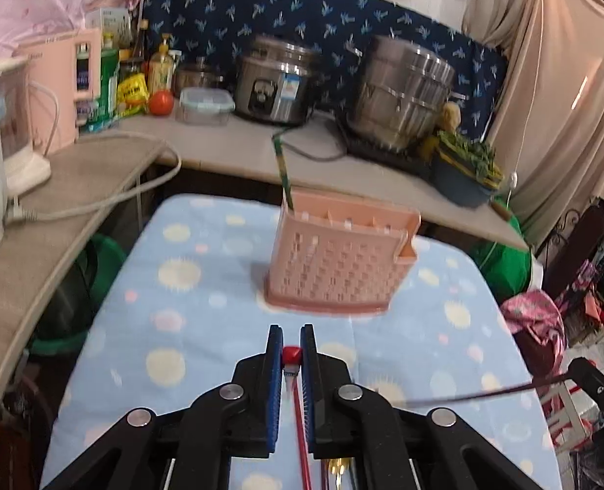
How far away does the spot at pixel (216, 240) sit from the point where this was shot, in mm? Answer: 471 mm or so.
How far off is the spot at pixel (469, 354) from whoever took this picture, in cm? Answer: Roughly 40 cm from the viewpoint.
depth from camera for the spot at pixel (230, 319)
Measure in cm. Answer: I'd estimate 36 cm.
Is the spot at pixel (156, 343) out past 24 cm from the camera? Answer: yes
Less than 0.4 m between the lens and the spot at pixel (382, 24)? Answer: no
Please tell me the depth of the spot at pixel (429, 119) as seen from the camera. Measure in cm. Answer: The camera is 76 cm from the spot at pixel (429, 119).
